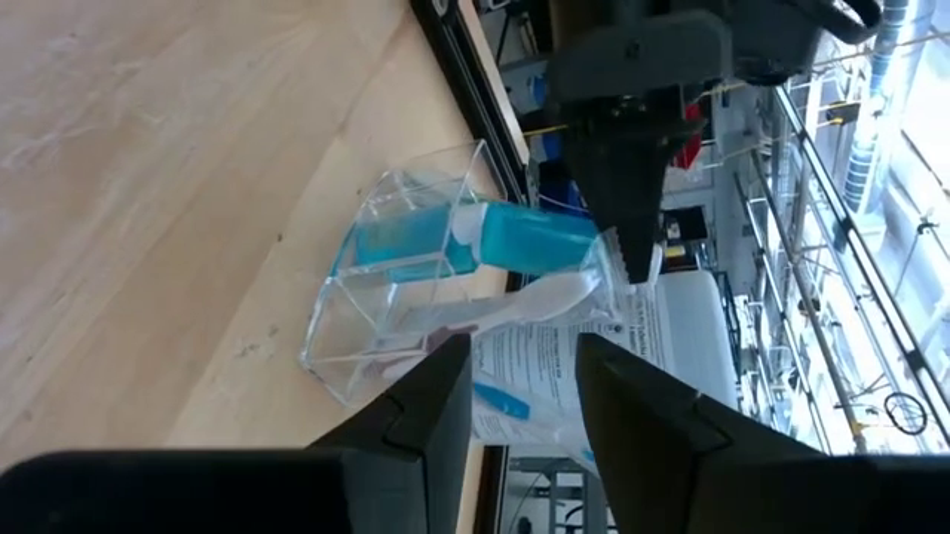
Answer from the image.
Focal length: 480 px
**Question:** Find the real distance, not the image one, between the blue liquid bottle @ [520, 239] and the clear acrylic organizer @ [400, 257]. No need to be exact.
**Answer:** 8 cm

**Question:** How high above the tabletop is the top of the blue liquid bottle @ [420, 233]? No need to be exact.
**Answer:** 8 cm

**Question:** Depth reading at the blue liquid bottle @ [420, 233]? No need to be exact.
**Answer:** 28 cm

